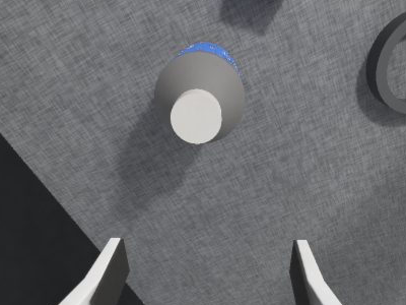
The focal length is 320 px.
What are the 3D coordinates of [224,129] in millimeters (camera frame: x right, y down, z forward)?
(16, -16, 231)

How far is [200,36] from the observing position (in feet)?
1.059

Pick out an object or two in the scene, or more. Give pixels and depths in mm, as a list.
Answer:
- bottle (199, 105): 190 mm

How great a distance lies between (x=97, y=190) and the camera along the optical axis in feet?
1.285

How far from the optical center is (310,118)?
346 millimetres

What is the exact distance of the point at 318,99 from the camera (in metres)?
0.338

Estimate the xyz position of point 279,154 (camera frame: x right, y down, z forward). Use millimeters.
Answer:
(89, 2, 363)

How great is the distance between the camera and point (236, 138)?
1.178ft

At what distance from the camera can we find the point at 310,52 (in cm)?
32.2

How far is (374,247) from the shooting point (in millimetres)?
408

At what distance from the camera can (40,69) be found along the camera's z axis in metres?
0.343
